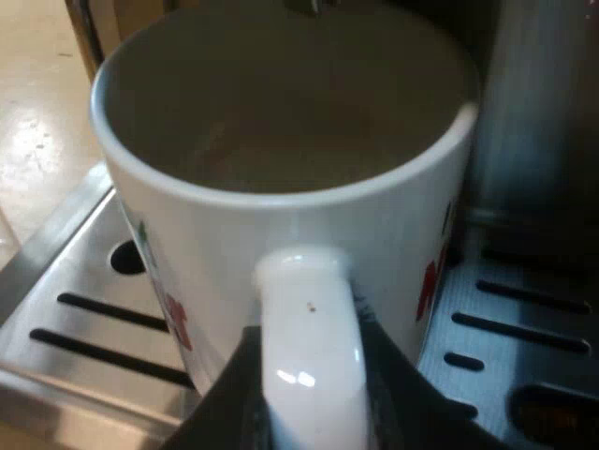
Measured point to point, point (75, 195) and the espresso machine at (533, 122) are 7.2 inches apart.
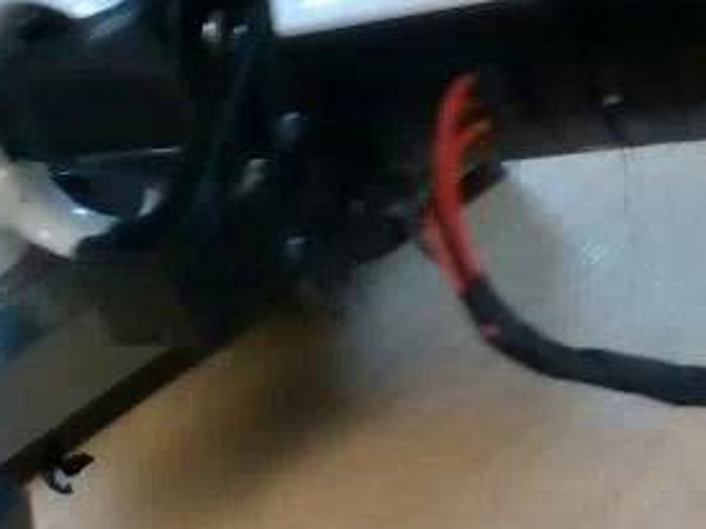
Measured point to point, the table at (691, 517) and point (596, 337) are 2.6 inches apart.
